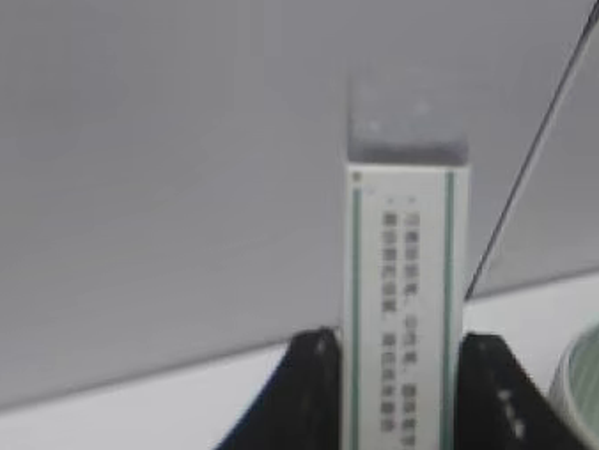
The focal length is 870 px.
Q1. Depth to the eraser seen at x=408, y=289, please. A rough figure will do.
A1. Estimated at 4 in.

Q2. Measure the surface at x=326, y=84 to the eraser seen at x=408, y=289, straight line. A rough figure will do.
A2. Approximately 9 in.

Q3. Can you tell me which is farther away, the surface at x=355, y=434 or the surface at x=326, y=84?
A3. The surface at x=326, y=84 is more distant.

